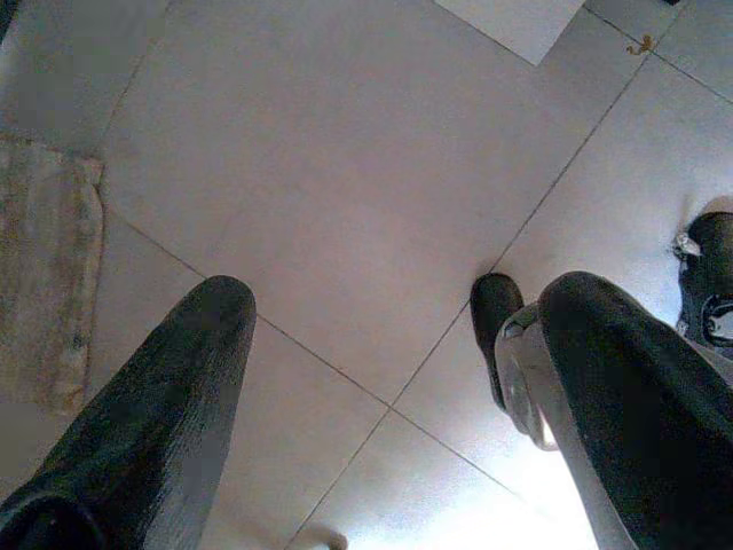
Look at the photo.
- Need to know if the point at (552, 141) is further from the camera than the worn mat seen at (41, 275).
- No
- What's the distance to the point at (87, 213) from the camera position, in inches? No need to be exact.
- 27 in
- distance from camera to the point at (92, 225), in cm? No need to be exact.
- 68 cm
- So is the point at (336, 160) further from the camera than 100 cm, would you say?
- No
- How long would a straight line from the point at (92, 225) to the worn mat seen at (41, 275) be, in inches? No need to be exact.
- 5 in
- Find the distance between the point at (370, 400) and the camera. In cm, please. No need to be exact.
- 64 cm
